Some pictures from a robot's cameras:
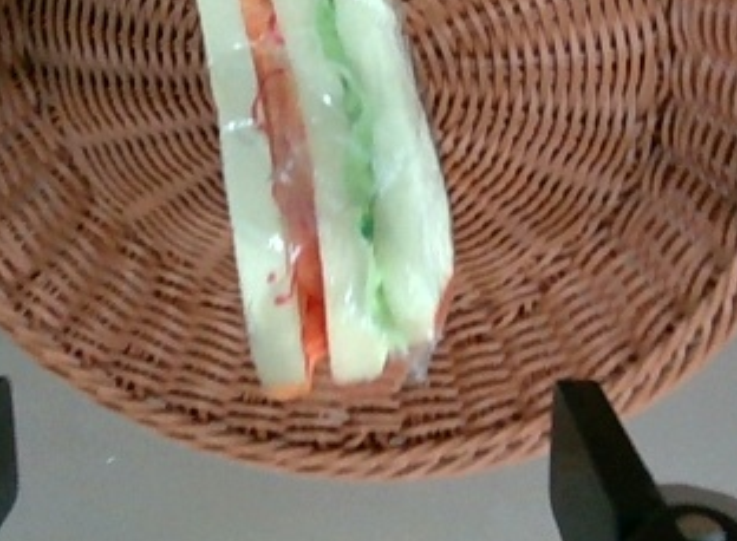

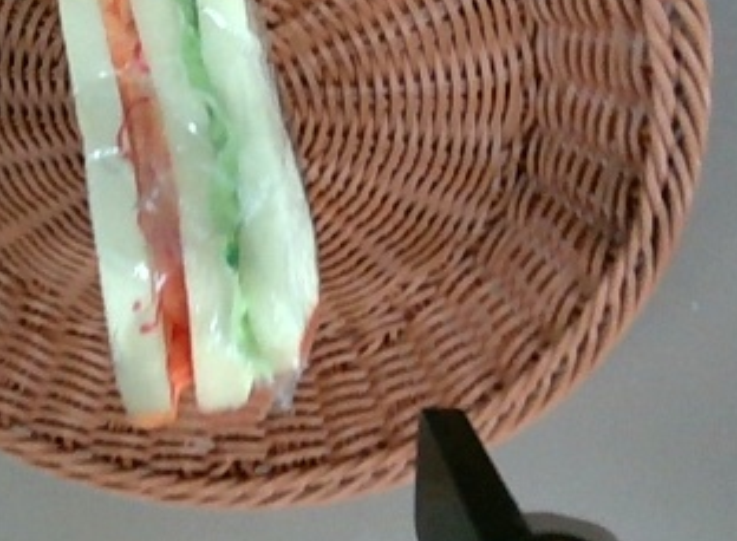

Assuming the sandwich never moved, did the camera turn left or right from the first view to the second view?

right

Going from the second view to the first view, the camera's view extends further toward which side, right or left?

left

